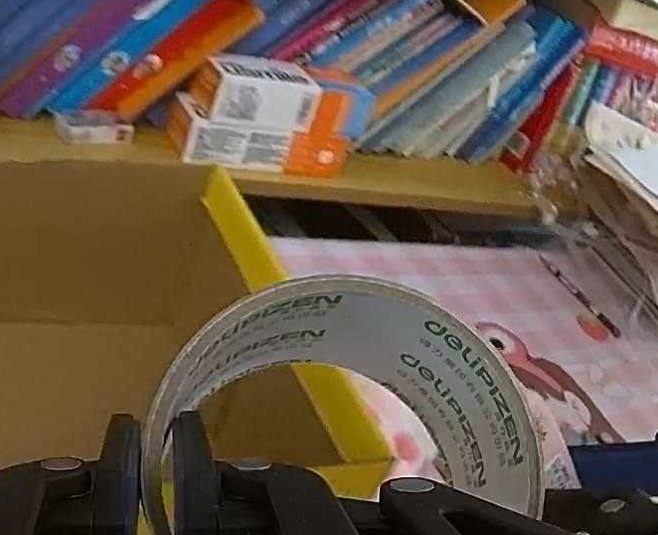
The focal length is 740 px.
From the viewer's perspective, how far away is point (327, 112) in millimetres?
603

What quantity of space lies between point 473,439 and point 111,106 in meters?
0.487

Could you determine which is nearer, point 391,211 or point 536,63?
point 536,63

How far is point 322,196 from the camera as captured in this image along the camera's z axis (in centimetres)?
63.5

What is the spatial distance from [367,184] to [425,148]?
0.123m

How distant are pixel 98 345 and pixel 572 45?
1.972 ft

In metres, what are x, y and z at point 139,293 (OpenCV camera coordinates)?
(-0.115, 0.016, 0.442)

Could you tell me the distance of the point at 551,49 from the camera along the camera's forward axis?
76.7 cm

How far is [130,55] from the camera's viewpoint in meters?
0.552

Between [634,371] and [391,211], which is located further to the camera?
[391,211]

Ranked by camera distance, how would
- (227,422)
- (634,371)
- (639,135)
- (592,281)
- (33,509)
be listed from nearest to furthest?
(33,509), (227,422), (634,371), (592,281), (639,135)

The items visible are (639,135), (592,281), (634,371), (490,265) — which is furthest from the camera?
(639,135)

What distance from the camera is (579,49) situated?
810mm

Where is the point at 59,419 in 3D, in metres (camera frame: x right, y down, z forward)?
(-0.142, 0.083, 0.372)

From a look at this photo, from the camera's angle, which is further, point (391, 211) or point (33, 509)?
point (391, 211)

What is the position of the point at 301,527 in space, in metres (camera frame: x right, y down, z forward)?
(-0.002, 0.031, 0.085)

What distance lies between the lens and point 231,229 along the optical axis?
387 mm

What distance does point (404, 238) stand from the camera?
83.9 centimetres

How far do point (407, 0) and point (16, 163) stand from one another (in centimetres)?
40.9

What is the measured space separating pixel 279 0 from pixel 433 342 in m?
0.495

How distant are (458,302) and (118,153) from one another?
31.0 cm

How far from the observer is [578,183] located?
83.2cm

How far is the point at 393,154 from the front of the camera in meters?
0.744
